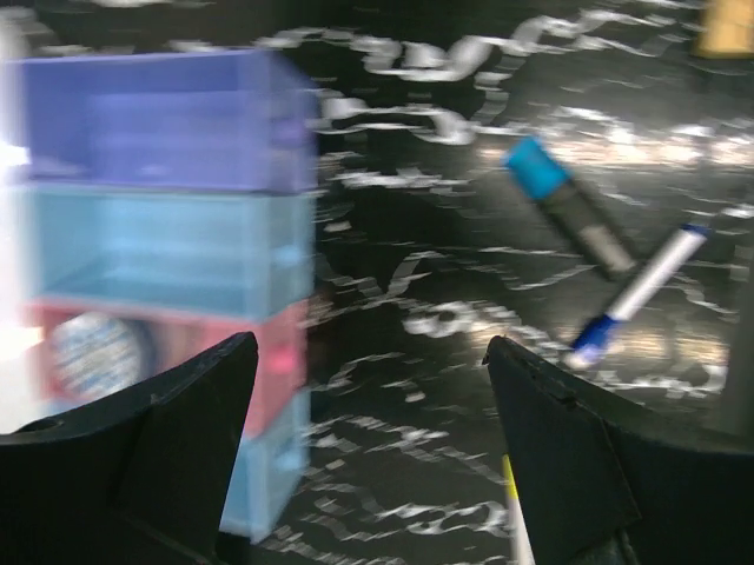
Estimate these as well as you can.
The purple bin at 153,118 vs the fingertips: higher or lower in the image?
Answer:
Higher
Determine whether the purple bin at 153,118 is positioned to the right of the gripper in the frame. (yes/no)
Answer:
No
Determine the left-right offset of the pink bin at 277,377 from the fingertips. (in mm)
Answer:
Left: 66 mm
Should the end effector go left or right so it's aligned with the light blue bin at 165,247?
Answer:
Left
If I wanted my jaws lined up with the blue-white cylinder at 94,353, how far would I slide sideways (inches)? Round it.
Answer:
Left: 7 in
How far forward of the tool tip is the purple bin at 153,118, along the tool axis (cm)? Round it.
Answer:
23 cm
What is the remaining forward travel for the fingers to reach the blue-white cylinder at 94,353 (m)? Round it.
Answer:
0.08 m
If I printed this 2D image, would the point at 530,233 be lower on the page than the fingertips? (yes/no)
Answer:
No
